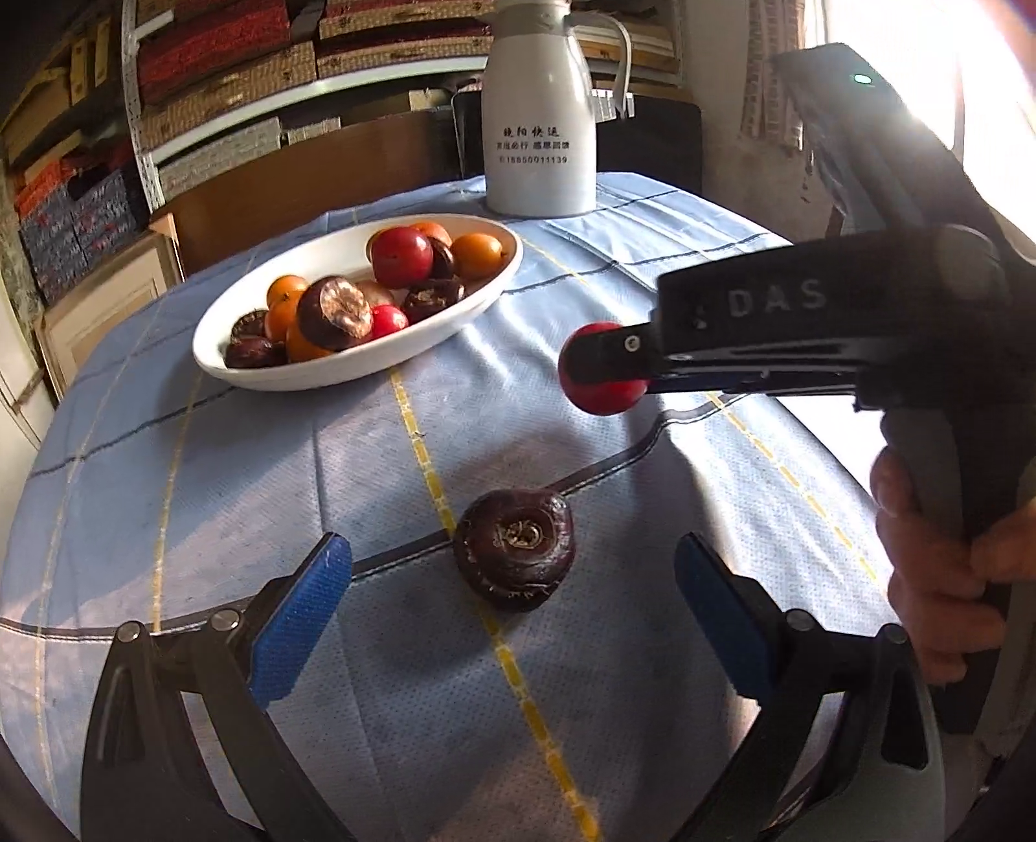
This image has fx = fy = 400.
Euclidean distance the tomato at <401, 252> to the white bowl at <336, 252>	17.5 cm.
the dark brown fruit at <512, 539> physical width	4.1 cm.
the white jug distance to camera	32.7 cm.
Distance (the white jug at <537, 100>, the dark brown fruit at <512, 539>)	44.1 cm.
